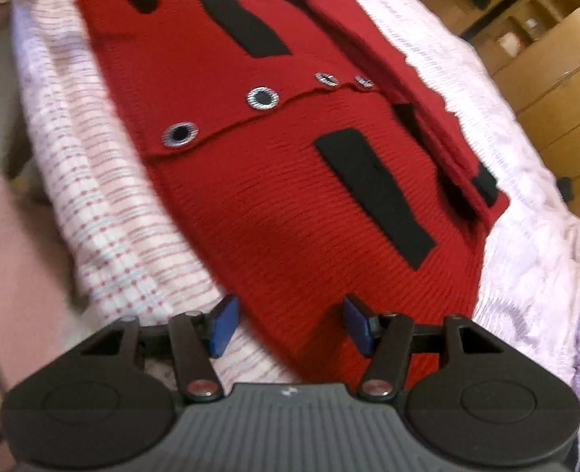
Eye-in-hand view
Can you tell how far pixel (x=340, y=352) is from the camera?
~14.3 cm.
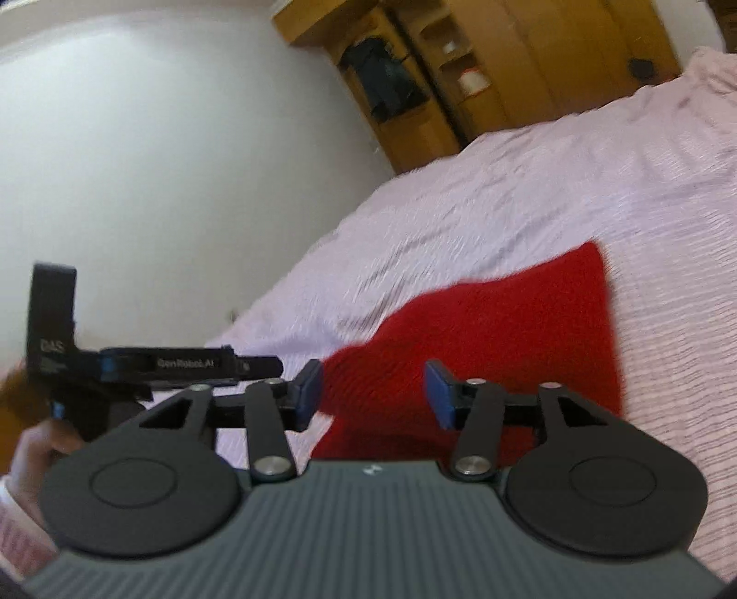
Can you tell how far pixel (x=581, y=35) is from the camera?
~170.2 cm.
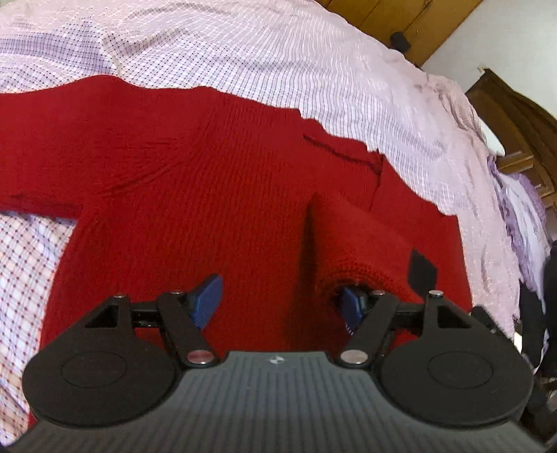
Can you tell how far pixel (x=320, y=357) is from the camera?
~6.1 cm.
